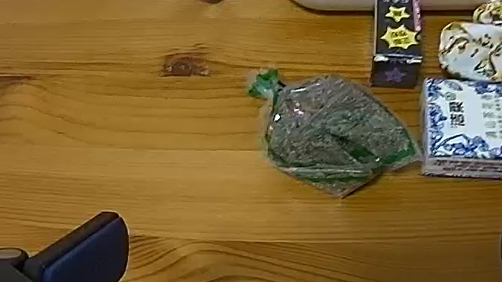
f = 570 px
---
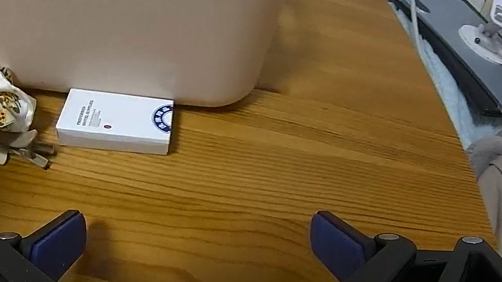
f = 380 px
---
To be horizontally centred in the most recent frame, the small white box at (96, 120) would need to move right.
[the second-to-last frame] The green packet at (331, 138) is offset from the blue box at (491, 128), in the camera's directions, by 2.8 inches to the left, 0.1 inches down and 0.3 inches back.
